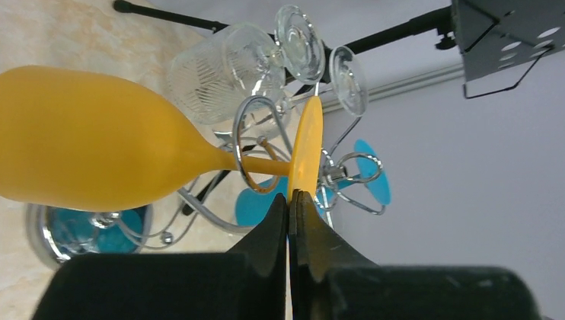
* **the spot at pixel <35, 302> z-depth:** 35.9 centimeters.
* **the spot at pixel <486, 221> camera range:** 77.8 centimeters.
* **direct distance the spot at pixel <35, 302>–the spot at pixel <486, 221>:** 86.9 centimeters.
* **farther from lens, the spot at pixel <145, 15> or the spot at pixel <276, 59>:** The spot at pixel <145, 15>.
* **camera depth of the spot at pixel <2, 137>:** 11.6 centimeters.
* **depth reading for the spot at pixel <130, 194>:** 13.0 centimeters.
